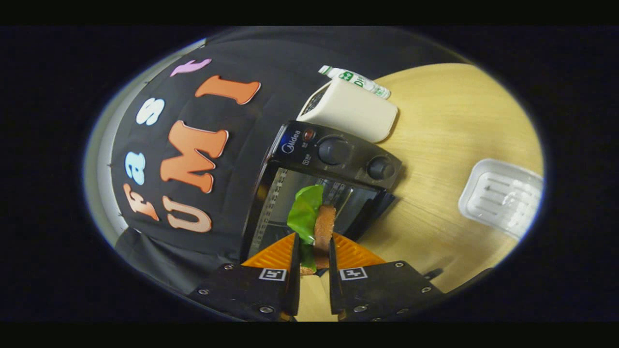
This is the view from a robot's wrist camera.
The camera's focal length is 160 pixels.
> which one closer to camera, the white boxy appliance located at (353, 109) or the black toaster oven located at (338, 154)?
black toaster oven
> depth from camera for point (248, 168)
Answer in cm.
63.6
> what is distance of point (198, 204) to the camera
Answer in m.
0.616
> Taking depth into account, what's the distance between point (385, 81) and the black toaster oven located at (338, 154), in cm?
38.0
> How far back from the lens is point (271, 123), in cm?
59.2
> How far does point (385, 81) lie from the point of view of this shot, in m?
0.340
